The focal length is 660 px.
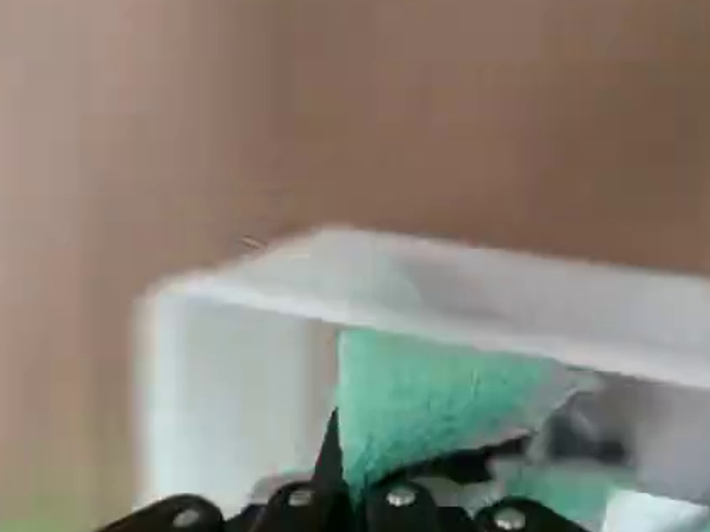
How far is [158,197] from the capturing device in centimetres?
29.9

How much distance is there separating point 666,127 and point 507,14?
69mm

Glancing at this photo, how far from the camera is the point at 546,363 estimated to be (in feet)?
0.522

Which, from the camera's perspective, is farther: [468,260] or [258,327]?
[258,327]

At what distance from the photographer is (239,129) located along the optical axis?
27.5cm

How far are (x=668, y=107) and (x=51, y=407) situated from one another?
332 millimetres

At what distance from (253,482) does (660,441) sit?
189 millimetres

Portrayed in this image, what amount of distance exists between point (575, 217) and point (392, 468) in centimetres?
15.0

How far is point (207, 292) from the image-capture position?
0.304 metres

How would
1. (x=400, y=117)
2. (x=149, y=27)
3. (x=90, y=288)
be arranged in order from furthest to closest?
1. (x=90, y=288)
2. (x=149, y=27)
3. (x=400, y=117)

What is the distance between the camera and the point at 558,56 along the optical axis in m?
0.224

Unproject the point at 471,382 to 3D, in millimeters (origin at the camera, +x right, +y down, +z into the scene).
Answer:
(26, 26, 147)

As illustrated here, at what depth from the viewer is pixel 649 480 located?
10.28 inches

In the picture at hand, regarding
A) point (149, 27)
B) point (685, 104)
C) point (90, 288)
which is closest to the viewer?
point (685, 104)

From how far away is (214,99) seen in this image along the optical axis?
0.274 m

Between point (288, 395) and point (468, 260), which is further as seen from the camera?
point (288, 395)

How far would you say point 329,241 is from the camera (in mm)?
269

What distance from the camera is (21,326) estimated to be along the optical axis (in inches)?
13.86

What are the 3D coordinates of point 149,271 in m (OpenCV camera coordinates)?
(-0.094, 0.002, 0.313)

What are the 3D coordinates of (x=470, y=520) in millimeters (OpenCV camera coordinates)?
(19, 43, 111)

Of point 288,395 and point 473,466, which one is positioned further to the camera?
point 288,395

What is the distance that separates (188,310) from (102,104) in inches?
3.91

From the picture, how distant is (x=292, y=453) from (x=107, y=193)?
0.148 metres
